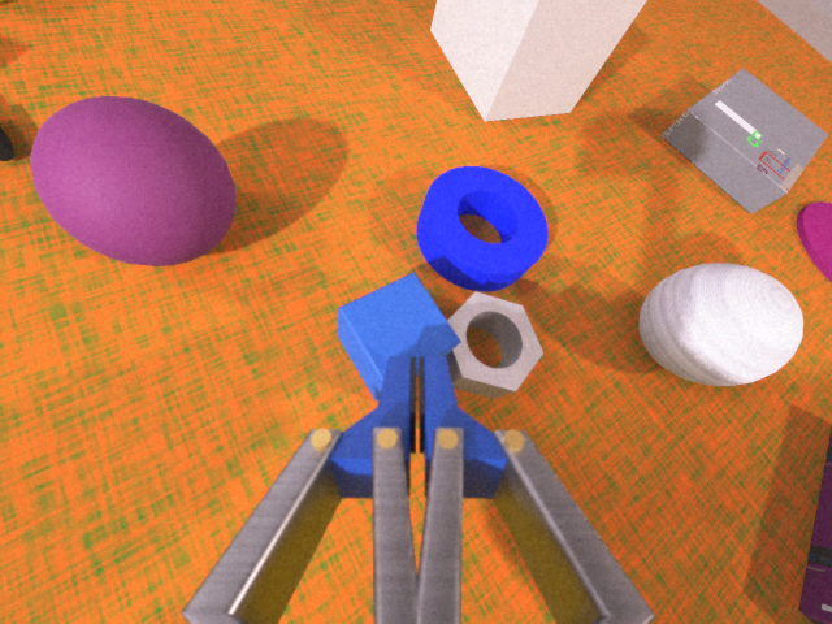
The lateral offset of the ball at [133, 181] from the gripper fingertips is 0.08 m to the left.
The left-right offset of the nut with respect to the end effector is 0.04 m to the right.
With respect to the gripper tips, the lateral displacement of the box at [746, 141] is 0.24 m to the right.
In the comparison of the roll of tape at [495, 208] and the box at [529, 50], the gripper's nearest is the roll of tape.
Centering the tool tip on the ball at [720, 324] calls for a sideways translation of 0.12 m to the right.
The side-to-side move that centers the gripper on the point at [655, 269] is 0.14 m to the right.
The forward offset of the box at [746, 141] from the gripper's fingertips along the approach axis is 0.20 m.
